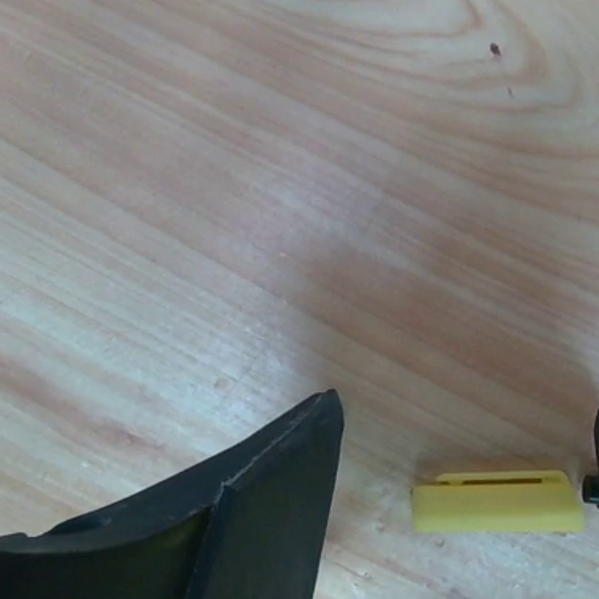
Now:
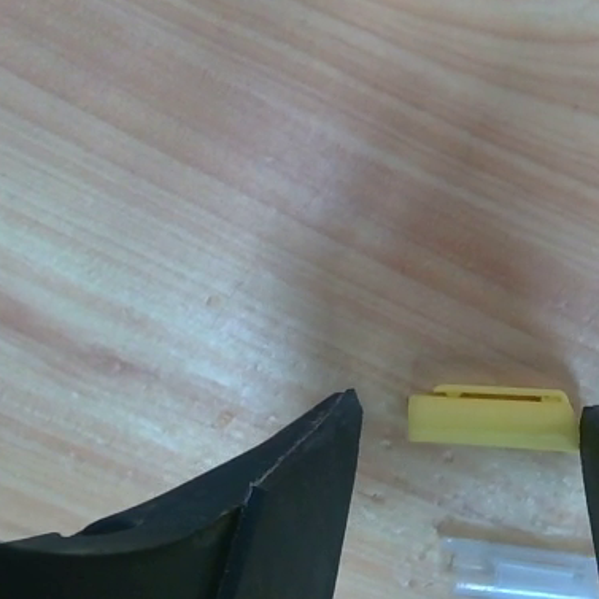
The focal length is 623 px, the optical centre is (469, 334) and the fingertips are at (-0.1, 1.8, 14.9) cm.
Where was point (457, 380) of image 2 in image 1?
[460, 470]
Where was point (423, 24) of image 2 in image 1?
[438, 135]
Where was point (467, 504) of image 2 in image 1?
[455, 588]
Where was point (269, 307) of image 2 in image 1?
[274, 392]
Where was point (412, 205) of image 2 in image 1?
[416, 303]
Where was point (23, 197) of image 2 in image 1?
[50, 280]
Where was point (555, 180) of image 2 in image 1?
[556, 285]
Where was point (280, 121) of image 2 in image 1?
[294, 219]
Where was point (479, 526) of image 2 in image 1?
out of view
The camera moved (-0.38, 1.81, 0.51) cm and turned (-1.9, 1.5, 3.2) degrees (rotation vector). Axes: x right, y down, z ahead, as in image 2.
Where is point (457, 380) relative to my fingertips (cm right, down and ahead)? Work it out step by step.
Same point in image 1: (460, 470)
Lens distortion: small
Corrected for the turn = (460, 470) rotated by (1.9, -1.5, -3.2) degrees = (451, 449)
Disparity in y = 449 - 380 = 69 px
Pixels from centre = 449 - 334 = 115 px
Depth = (focal length * move down - pixels from centre * move ahead) / disparity = (623 * 1.81 - 115 * 0.51) / 69 = (1127.63 - 58.65) / 69 = 1068.98 / 69 = 15.5 cm
Right of the camera = (x - centre x) * depth / focal length = (457 - 469) * 15.5 / 623 = -0.3 cm
Down from the camera = (y - centre y) * depth / focal length = (380 - 334) * 15.5 / 623 = 1.1 cm
Offset = (right, down, depth) - fingertips = (-0.3, 1.1, 15.5) - (-0.1, 1.8, 14.9) = (-0.2, -0.7, 0.6) cm
Between the fingers? maybe
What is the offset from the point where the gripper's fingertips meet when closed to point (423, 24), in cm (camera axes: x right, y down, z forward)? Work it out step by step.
Same point in image 1: (438, 135)
Lens distortion: small
Corrected for the turn = (438, 135) rotated by (1.9, -1.5, -3.2) degrees = (409, 114)
Disparity in y = 114 - 24 = 90 px
Pixels from centre = 114 - 334 = -220 px
Depth = (focal length * move down - pixels from centre * move ahead) / disparity = (623 * 1.81 - (-220) * 0.51) / 90 = (1127.63 - (-112.2)) / 90 = 1239.83 / 90 = 13.8 cm
Right of the camera = (x - centre x) * depth / focal length = (423 - 469) * 13.8 / 623 = -1.0 cm
Down from the camera = (y - centre y) * depth / focal length = (24 - 334) * 13.8 / 623 = -6.9 cm
Offset = (right, down, depth) - fingertips = (-1.0, -6.9, 13.8) - (-0.1, 1.8, 14.9) = (-0.9, -8.7, -1.1) cm
Between the fingers? no
